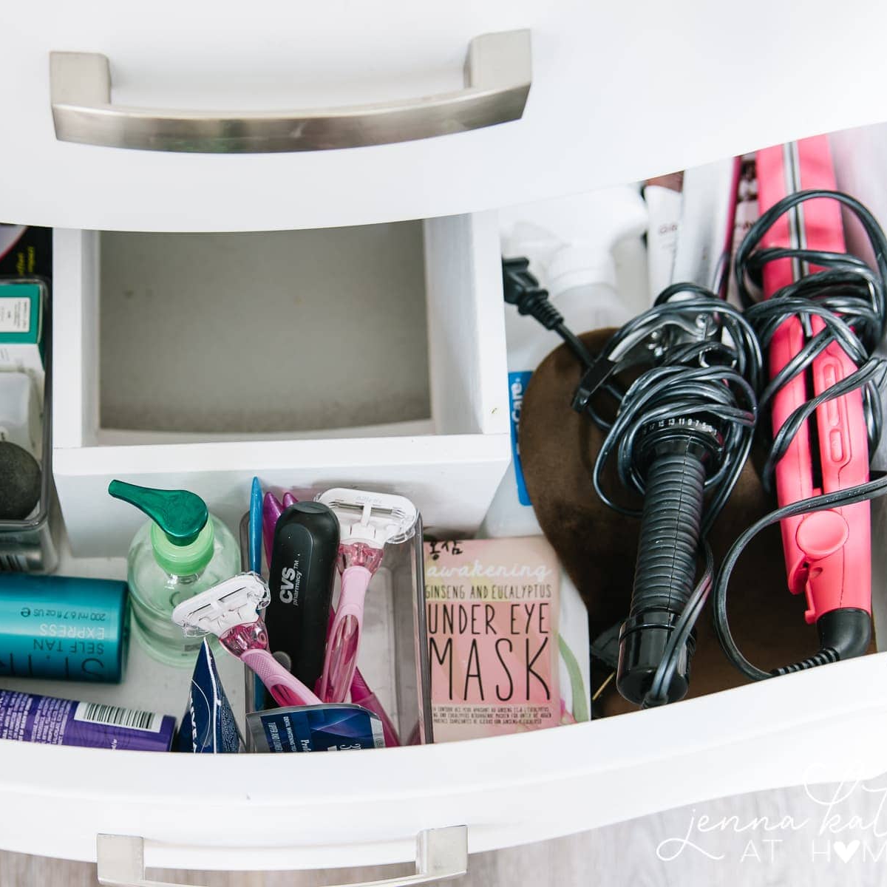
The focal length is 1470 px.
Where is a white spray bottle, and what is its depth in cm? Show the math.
Location: (571, 290)
Endpoints: (494, 537), (590, 191)
Apparent span = sqrt((590 - 494)**2 + (537 - 191)**2) = 359 px
Physical span ~ 18.5 cm
Depth = focal length * physical span / apparent span = 1470 * 18.5 / 359 = 75.8 cm
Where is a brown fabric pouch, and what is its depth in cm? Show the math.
Location: (618, 537)
Endpoints: (522, 412), (777, 665)
Apparent span = sqrt((777 - 522)**2 + (665 - 412)**2) = 359 px
Physical span ~ 17.5 cm
Depth = focal length * physical span / apparent span = 1470 * 17.5 / 359 = 71.7 cm
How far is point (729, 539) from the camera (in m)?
0.705
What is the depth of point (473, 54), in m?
0.511
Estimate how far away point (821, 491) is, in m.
0.670
